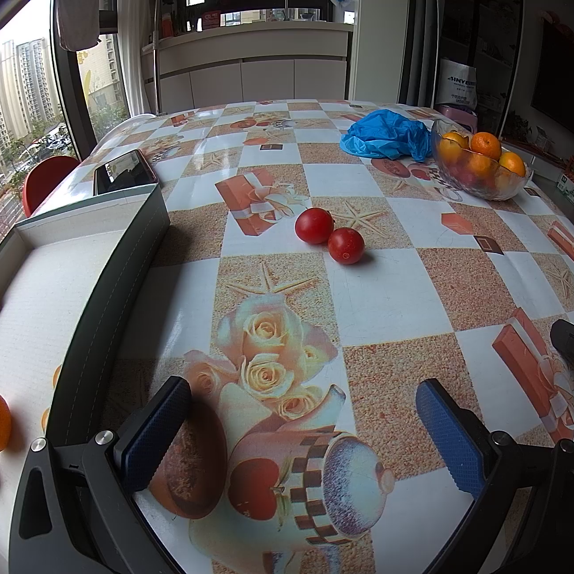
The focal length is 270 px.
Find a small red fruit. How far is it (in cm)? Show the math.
Position in the image: (345, 243)
Edge pixels: (327, 245), (364, 245)
Span in the image = 364 - 327 = 37 px
True span ~ 2.1 cm
Depth = focal length * true span / span in the image = 270 * 2.1 / 37 = 15.3 cm
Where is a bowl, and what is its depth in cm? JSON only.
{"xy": [481, 176], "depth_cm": 20.4}
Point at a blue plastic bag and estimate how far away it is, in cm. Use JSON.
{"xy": [383, 134], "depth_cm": 25.4}
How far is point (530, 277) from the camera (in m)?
0.162
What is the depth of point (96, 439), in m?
0.058
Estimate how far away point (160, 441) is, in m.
0.077
